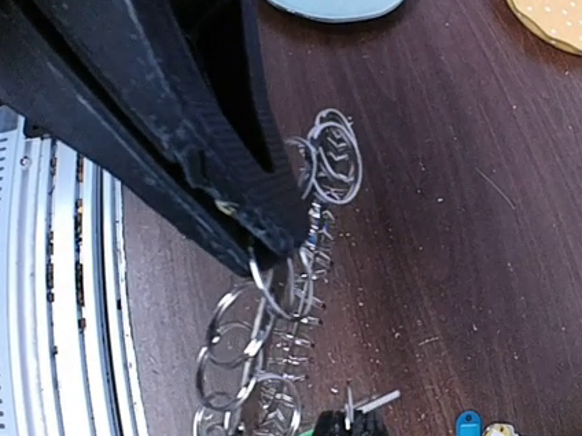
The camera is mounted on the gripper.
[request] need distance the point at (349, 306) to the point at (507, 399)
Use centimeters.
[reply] 16.2cm
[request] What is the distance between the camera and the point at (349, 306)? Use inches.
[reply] 14.9in
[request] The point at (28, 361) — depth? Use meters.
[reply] 0.349m
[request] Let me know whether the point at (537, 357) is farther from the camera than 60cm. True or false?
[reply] false
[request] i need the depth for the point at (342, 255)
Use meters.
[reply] 0.394m
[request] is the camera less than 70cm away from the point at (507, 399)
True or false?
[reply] true
